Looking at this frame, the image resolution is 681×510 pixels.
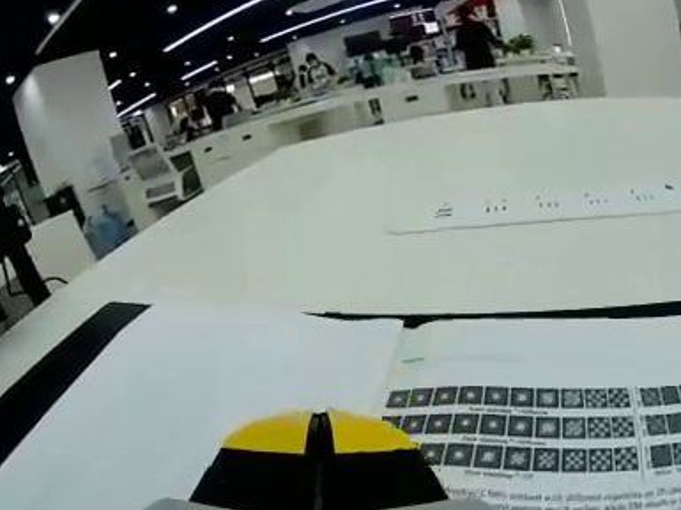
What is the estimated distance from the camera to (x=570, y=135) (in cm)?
40.2

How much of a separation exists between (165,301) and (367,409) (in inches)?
8.46

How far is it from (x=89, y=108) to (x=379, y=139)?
15.157ft

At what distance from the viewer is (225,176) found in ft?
8.338

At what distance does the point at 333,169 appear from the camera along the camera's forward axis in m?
0.535

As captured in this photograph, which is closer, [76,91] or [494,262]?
[494,262]

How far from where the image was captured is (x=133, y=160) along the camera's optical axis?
113.76 inches

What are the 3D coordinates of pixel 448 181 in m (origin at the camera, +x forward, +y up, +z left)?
(0.353, 0.072, -0.107)

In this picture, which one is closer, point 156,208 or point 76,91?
point 156,208

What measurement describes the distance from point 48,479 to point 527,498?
203 millimetres

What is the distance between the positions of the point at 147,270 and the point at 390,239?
10.29 inches

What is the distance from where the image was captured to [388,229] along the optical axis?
29.0cm

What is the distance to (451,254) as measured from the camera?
228 mm

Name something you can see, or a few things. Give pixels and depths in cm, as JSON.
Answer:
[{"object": "printed page", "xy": [579, 455], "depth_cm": 8.1}]

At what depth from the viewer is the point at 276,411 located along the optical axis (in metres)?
0.137

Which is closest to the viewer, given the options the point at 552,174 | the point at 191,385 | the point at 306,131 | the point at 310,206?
the point at 191,385

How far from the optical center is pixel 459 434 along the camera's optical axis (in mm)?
104

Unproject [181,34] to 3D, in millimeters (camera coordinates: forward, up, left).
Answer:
(4597, 3376, 2359)
